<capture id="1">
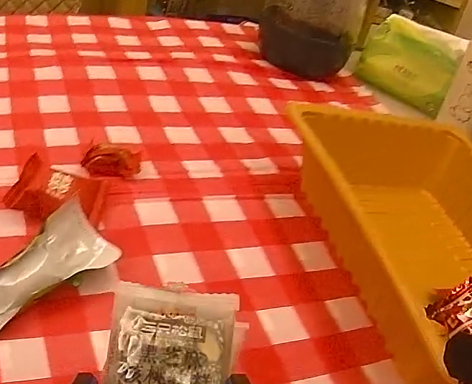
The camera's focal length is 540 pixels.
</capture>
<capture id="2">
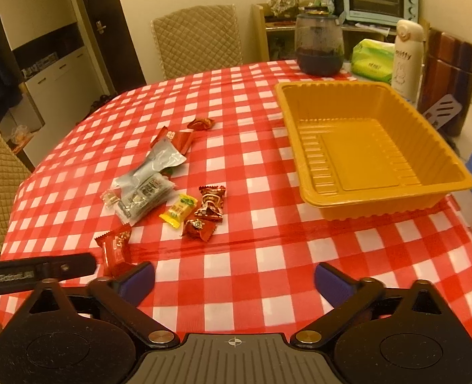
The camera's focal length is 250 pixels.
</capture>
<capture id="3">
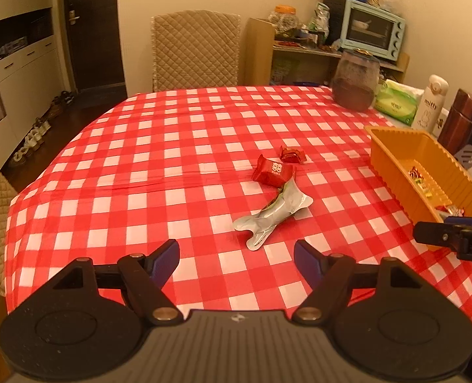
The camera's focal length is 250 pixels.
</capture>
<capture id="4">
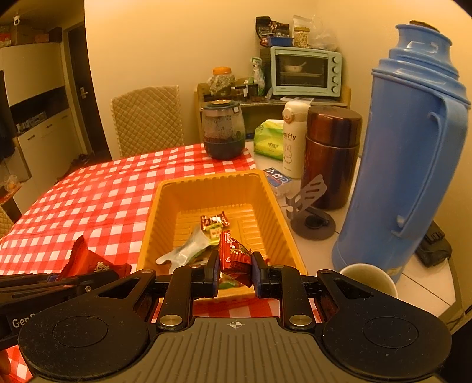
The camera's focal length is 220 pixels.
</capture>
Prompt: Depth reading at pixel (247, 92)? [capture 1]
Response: 592 mm

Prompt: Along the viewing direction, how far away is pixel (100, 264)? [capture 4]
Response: 148 mm

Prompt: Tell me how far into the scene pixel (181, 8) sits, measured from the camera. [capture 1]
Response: 1470 mm

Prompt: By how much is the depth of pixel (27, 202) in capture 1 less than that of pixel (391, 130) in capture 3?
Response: 54 mm

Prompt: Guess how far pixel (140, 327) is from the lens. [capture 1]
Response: 156 mm

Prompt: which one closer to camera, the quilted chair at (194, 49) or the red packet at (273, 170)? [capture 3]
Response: the red packet

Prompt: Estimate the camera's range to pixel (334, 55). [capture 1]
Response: 657 mm

